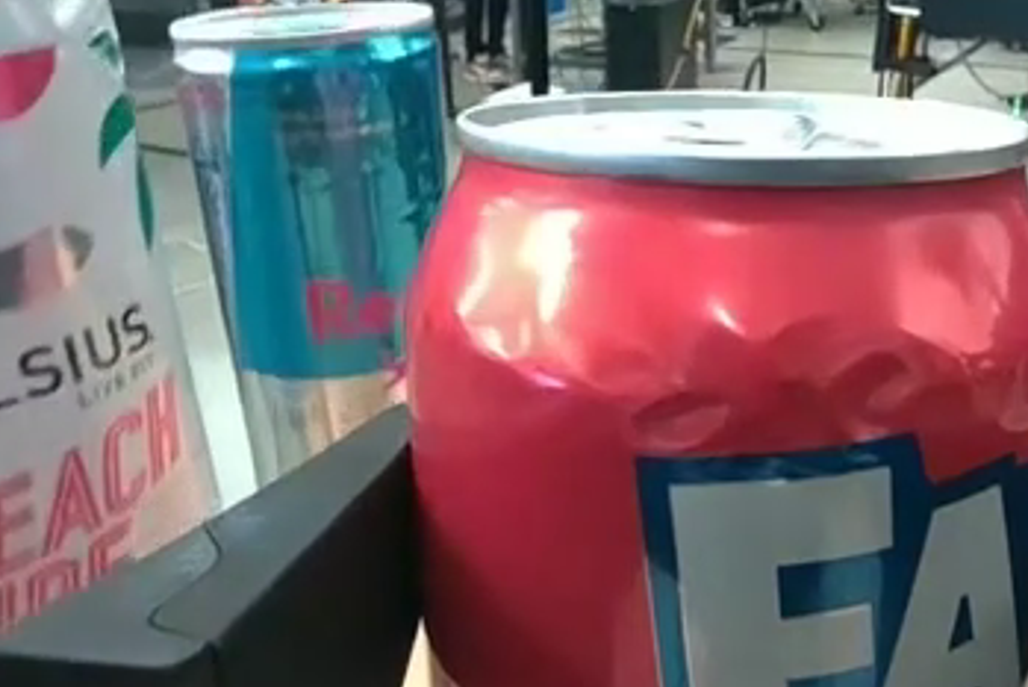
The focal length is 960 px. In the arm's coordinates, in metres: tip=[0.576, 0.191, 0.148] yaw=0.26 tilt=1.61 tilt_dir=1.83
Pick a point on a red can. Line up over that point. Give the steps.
Red can: pixel (743, 452)
Spot straight below the gripper: (727, 449)
Error right in the picture: about -0.003 m
Error up in the picture: about -0.039 m
Picture right, in the arm's axes = (cos(yaw), sin(yaw)) = (cos(0.26), sin(0.26)) = (0.966, 0.257)
Picture up, in the arm's axes = (-sin(yaw), cos(yaw)) = (-0.257, 0.966)
Move = error right * picture right + error up * picture up = -0.003 * (0.966, 0.257) + (-0.039) * (-0.257, 0.966) = (0.007, -0.038) m
New position = tip + move = (0.576, 0.191) + (0.007, -0.038) = (0.583, 0.153) m
Length of the move = sqrt(0.007^2 + (-0.038)^2) = 0.039 m
Lined up before moving (within 0.02 m)? 0.039 >= 0.02, so no
